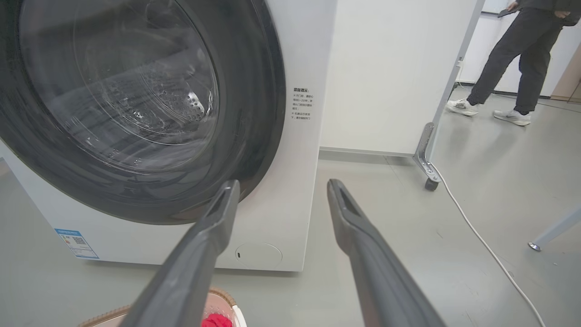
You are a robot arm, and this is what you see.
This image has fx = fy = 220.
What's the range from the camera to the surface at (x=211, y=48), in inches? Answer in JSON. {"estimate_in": 11.9}
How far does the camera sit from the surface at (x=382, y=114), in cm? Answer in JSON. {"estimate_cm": 97.2}
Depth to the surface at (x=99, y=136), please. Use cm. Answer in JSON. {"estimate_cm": 40.5}
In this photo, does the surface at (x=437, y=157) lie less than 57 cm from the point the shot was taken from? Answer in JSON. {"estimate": false}
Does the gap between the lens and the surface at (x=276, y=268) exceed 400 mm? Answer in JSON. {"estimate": true}
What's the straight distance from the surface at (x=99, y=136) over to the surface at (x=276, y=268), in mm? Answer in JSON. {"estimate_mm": 492}
